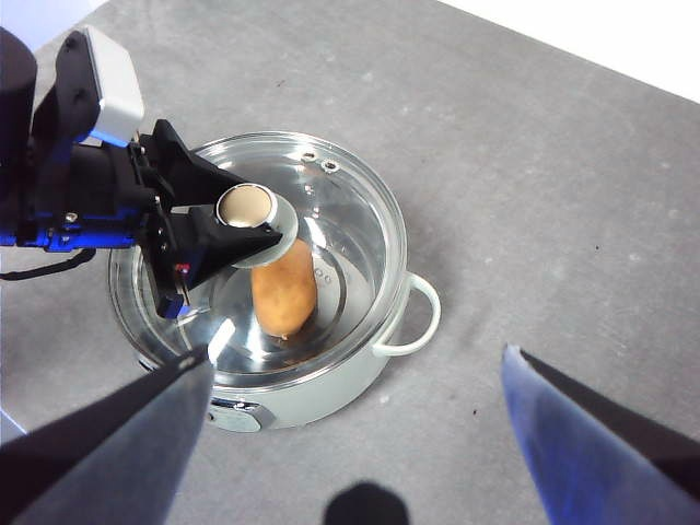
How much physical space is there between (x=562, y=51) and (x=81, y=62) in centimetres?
65.3

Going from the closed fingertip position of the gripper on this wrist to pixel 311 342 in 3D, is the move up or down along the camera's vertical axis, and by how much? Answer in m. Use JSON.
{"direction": "down", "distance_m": 0.051}

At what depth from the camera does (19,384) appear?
1.597 feet

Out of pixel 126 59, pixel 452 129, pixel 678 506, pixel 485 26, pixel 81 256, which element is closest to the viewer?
pixel 678 506

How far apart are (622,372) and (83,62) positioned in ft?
1.659

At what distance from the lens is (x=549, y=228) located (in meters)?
0.564

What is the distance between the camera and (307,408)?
39.8cm

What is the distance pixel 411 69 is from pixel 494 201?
0.796 feet

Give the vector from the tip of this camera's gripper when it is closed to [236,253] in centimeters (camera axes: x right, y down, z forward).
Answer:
(-8.3, -3.1, 20.3)

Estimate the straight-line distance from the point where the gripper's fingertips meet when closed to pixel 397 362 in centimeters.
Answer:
36.9

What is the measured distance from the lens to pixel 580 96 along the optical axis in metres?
0.661

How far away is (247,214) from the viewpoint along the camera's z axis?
1.141ft

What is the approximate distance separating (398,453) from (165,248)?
11.05 inches

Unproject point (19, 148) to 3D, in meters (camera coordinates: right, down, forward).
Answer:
(-0.181, -0.060, 0.263)

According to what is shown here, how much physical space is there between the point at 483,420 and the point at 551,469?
1.254 feet

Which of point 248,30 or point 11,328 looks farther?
point 248,30

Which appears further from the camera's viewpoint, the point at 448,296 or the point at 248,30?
the point at 248,30

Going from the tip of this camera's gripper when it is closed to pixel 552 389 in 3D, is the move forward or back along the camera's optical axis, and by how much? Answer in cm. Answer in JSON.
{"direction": "back", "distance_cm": 3.0}

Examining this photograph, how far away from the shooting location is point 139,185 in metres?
0.319

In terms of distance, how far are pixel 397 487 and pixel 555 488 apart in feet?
1.204

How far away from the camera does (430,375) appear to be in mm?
486

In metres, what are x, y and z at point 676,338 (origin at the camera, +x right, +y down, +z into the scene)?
(0.320, 0.078, 0.498)

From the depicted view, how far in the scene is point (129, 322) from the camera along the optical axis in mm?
379

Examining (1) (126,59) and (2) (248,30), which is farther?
(2) (248,30)

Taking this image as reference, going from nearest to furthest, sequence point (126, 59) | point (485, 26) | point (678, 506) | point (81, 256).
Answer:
point (678, 506) → point (126, 59) → point (81, 256) → point (485, 26)

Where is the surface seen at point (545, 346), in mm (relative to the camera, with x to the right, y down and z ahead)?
(188, 86, 498)

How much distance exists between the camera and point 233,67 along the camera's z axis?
699 millimetres
